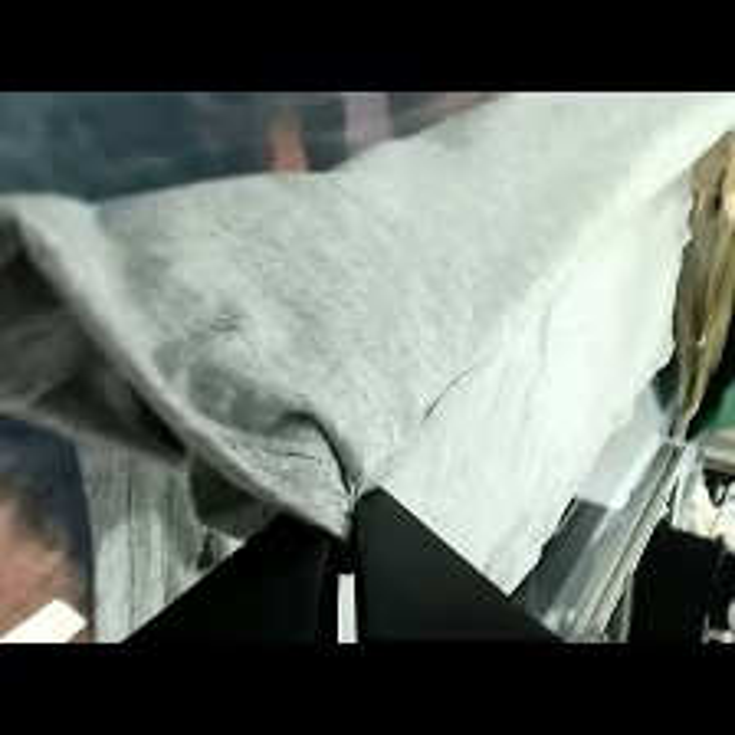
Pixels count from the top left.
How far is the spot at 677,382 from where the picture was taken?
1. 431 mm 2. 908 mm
2
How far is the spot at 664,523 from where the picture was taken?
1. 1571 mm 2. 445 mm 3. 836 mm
3
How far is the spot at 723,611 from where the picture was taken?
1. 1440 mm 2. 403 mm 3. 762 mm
3
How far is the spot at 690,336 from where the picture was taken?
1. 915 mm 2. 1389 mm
1
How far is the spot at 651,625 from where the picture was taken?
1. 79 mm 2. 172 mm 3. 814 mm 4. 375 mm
3
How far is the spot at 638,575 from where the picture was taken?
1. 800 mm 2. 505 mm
1
